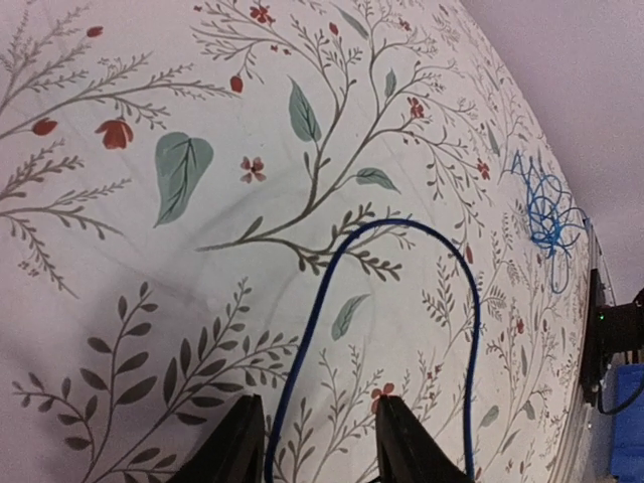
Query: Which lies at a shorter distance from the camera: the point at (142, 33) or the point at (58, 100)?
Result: point at (58, 100)
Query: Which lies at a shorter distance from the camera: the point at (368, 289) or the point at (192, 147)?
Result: point at (192, 147)
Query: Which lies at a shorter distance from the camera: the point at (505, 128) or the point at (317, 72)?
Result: point at (317, 72)
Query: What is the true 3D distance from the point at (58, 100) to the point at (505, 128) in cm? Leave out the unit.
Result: 34.1
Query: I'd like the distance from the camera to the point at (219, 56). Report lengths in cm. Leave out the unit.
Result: 12.2
